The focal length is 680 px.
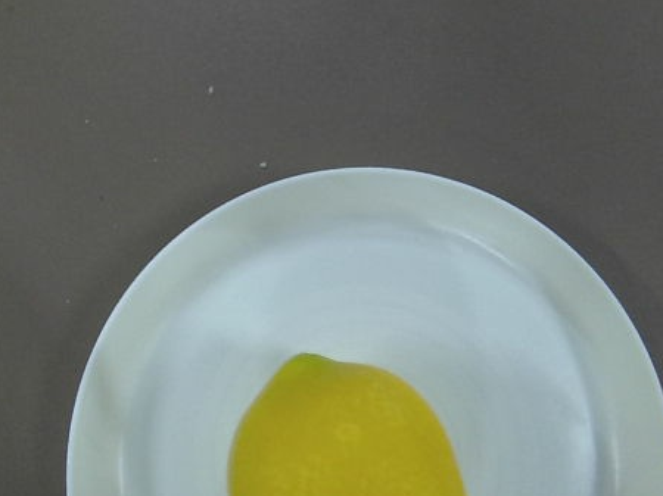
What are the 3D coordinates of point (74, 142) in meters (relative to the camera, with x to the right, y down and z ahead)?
(-0.090, -0.037, 0.237)

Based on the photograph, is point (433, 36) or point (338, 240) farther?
point (433, 36)

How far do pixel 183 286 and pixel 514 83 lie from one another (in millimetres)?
138

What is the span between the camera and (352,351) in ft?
0.743

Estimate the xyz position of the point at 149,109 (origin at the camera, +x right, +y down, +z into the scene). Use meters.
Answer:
(-0.064, -0.049, 0.241)

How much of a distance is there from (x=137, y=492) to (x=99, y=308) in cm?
6.2

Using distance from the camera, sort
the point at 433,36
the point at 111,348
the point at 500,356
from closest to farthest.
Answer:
the point at 111,348 < the point at 500,356 < the point at 433,36

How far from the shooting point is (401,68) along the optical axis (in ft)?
0.821

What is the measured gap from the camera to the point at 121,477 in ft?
0.679

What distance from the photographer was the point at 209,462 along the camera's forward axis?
0.215 m

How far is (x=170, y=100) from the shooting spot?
24.2 centimetres

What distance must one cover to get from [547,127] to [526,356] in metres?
0.083

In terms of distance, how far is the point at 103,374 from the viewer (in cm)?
20.6

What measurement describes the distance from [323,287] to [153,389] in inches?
2.53

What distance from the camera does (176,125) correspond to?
0.789 ft

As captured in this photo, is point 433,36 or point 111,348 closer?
point 111,348

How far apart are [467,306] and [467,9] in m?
0.110

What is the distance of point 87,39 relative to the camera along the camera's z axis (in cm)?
24.4

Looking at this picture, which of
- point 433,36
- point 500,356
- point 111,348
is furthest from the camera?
point 433,36

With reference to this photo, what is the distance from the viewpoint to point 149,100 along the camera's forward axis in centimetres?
24.1

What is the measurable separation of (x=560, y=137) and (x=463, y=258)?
0.195ft

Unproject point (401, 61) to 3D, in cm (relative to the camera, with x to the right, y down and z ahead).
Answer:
(2.5, -6.7, 25.1)

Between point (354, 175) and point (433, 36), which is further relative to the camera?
point (433, 36)
